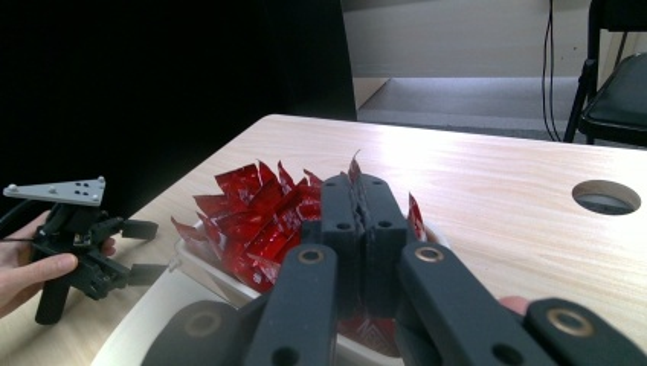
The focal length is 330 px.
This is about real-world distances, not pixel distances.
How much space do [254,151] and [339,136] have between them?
15.4cm

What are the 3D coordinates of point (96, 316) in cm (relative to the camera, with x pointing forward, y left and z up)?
(37.3, 25.6, -15.2)

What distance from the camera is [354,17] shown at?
5.390 feet

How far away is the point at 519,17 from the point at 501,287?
52.58 inches

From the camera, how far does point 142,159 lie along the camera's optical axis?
1.297m

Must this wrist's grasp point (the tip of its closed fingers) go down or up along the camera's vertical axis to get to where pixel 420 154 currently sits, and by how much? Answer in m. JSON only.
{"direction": "up", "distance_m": 0.044}

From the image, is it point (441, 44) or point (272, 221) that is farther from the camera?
point (441, 44)

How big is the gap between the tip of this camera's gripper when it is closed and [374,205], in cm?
2.4

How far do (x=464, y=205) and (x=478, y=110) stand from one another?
1565mm

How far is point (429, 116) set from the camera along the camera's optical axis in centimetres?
180.7

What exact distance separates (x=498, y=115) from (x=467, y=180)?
4.838ft

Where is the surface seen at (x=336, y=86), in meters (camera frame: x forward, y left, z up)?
(1.544, -0.063, 0.449)

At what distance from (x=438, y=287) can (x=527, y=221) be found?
0.309 meters

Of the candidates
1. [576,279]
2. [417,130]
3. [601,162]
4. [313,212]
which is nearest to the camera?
[313,212]

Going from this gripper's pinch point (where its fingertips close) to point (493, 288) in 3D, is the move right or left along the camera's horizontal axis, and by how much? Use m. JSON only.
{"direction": "right", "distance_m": 0.132}

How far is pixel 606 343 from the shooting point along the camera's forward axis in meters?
0.048

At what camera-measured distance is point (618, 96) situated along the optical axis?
0.819 metres

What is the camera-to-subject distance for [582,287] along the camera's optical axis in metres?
0.254

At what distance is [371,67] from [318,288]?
1.828m

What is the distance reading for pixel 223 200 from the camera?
0.205 metres

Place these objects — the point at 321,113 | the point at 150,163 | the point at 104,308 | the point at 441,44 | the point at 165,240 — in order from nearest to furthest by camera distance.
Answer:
the point at 104,308, the point at 165,240, the point at 150,163, the point at 441,44, the point at 321,113

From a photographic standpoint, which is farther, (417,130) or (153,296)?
(417,130)

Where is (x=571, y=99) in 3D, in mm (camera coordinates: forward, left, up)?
(1327, -1002, 334)

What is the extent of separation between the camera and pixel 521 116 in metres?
1.575

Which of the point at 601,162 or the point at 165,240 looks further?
the point at 165,240

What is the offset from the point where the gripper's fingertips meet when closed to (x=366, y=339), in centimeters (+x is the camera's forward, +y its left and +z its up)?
(3.9, -1.1, -6.5)

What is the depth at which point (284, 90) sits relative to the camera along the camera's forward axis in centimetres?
171.9
